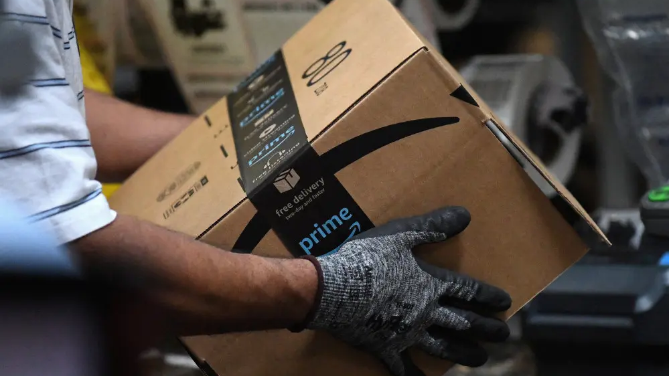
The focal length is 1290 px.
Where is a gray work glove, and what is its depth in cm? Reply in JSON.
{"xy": [407, 299], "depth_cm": 126.1}
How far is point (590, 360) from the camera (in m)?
1.534
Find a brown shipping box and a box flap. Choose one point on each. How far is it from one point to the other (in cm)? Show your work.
Brown shipping box: pixel (333, 188), depth ≈ 126.1 cm
Box flap: pixel (511, 137), depth ≈ 127.2 cm
Offset in the image plane ≈ 18.2 cm
Depth offset = 127.2 - 126.1 = 1.1 cm
Distance = √(offset in the image plane² + depth offset²) = √(18.2² + 1.1²) = 18.2 cm
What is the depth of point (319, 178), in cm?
125.3
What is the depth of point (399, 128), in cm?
125.5
